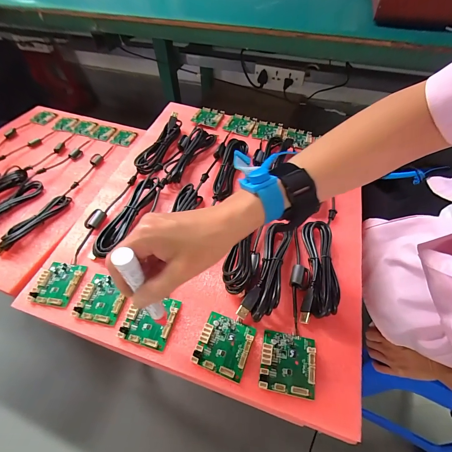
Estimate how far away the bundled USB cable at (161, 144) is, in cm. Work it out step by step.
Opposite edges: (181, 121), (138, 173)
Physical size ≈ 12.8 cm
Size in the image = sqrt((181 - 138)^2 + (173 - 121)^2) = 67 px
Focal length ≈ 260 px
Depth = focal length * physical size / size in the image = 260 * 12.8 / 67 = 49.7 cm
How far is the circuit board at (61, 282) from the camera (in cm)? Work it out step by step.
Opposite edges: (29, 298), (86, 267)
Physical size ≈ 8.8 cm
Size in the image = sqrt((86 - 29)^2 + (298 - 267)^2) = 65 px
Depth = focal length * physical size / size in the image = 260 * 8.8 / 65 = 35.2 cm
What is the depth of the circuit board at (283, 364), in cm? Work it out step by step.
Opposite edges: (287, 333), (287, 394)
Physical size ≈ 6.6 cm
Size in the image = 394 - 333 = 61 px
Depth = focal length * physical size / size in the image = 260 * 6.6 / 61 = 28.1 cm
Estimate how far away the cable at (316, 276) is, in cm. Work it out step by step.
Opposite edges: (333, 198), (295, 334)
Physical size ≈ 19.1 cm
Size in the image = sqrt((333 - 295)^2 + (334 - 198)^2) = 141 px
Depth = focal length * physical size / size in the image = 260 * 19.1 / 141 = 35.2 cm
